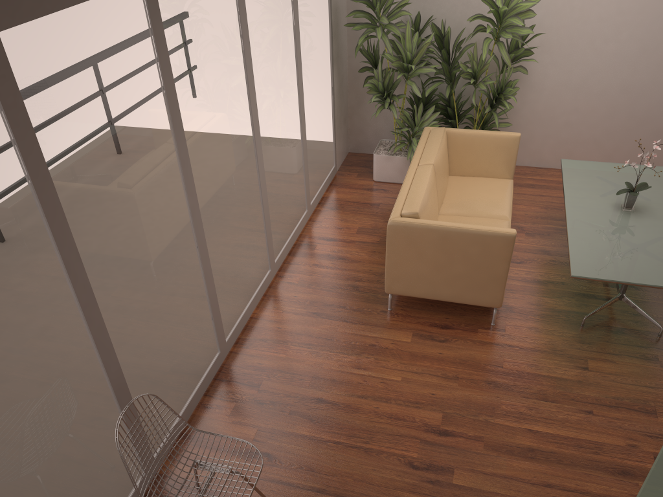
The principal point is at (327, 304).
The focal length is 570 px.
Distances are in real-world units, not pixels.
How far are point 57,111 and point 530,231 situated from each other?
4237 mm

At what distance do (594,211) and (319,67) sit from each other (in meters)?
2.71

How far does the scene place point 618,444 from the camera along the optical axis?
3.38 meters

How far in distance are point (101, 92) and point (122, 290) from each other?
90 centimetres

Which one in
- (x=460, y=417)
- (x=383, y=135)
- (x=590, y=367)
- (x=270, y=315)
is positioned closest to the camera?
(x=460, y=417)

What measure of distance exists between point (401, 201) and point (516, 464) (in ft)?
6.45

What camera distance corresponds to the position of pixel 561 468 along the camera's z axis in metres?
3.27

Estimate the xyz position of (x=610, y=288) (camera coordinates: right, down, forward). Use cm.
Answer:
(226, -13, 456)

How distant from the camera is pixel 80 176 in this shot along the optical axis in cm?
236

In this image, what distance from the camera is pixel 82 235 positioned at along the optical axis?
2.42 meters

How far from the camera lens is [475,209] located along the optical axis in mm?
4808

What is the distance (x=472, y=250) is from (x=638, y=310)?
137 cm

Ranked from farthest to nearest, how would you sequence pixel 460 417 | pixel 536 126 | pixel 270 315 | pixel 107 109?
1. pixel 536 126
2. pixel 270 315
3. pixel 460 417
4. pixel 107 109

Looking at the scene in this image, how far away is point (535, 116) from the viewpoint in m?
6.01

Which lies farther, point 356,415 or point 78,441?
point 356,415

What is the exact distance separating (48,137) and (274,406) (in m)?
2.15

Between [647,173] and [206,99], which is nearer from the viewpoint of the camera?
[206,99]

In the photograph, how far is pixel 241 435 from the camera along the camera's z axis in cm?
354

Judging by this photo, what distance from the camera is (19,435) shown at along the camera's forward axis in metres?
2.23

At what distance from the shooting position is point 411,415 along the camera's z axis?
11.9 feet

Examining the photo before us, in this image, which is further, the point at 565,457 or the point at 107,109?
the point at 565,457

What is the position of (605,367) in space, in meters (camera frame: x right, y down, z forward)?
(1.88, 0.43, 3.88)

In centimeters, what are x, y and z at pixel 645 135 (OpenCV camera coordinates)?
(325, -172, 583)
